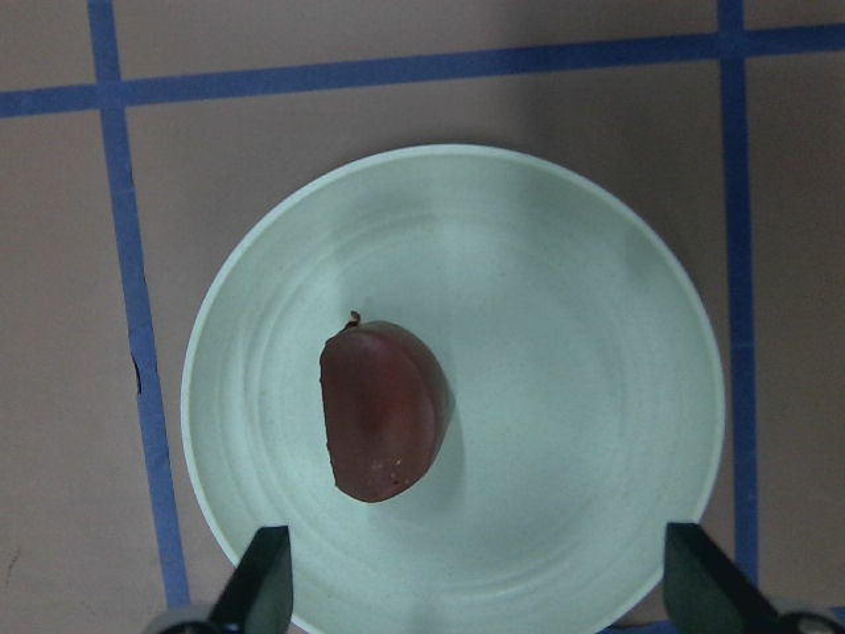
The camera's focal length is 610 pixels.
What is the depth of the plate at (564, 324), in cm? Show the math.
True span ≈ 19.6 cm
Opposite edges: (182, 389), (722, 389)
Apparent span = 722 − 182 = 540 px
Distance = focal length × true span ÷ apparent span = 610 × 19.6 ÷ 540 = 22.1 cm
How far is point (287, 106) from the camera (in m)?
0.236
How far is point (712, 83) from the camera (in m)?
0.233
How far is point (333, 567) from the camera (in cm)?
24.9
